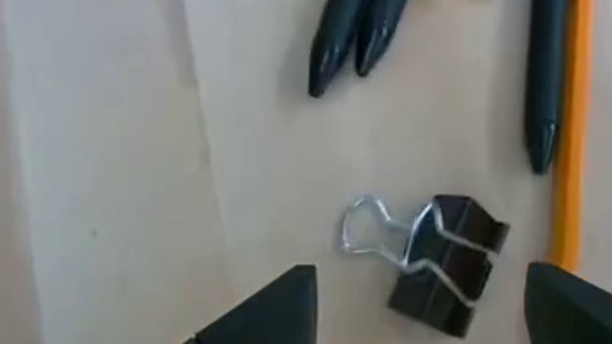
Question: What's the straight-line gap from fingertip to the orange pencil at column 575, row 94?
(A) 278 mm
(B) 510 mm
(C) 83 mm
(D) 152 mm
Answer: C

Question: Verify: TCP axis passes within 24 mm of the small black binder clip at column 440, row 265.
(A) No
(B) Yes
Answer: B

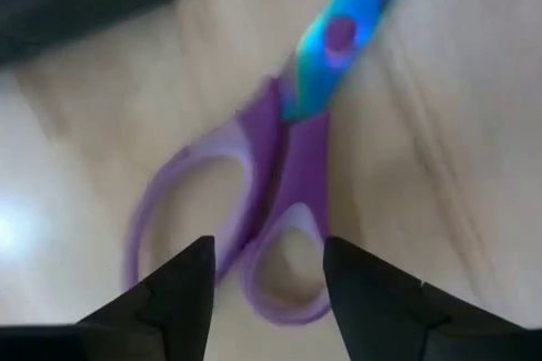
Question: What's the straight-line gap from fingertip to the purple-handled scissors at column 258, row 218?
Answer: 23 mm

